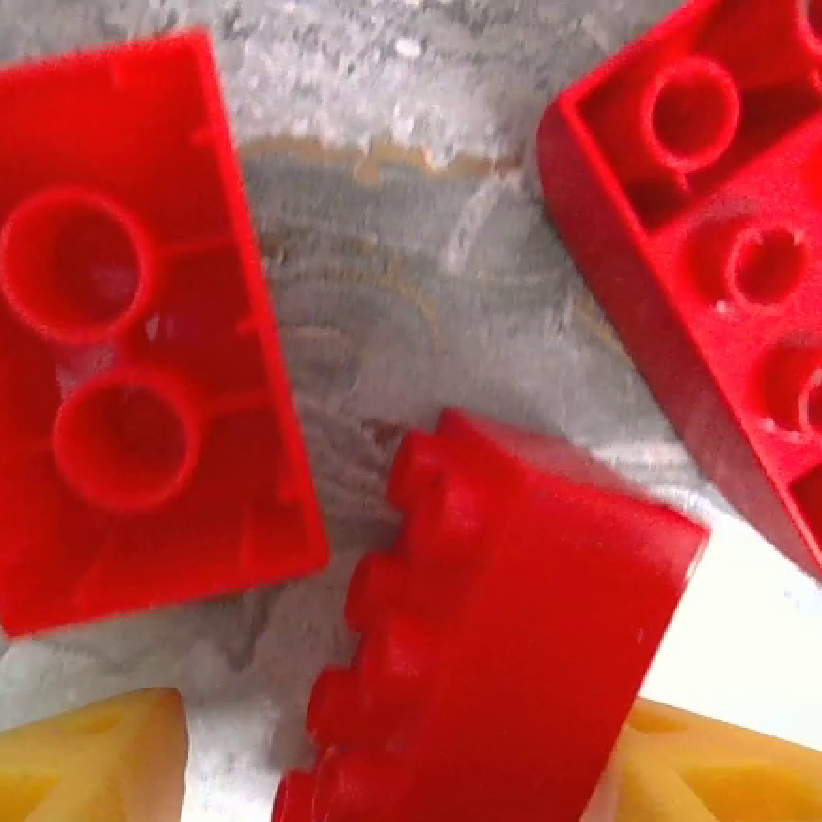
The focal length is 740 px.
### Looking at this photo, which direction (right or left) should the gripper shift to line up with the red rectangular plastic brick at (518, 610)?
right

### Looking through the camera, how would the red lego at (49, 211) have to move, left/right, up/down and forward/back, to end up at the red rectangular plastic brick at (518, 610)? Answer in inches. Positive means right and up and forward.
+1.7, -1.4, +0.1

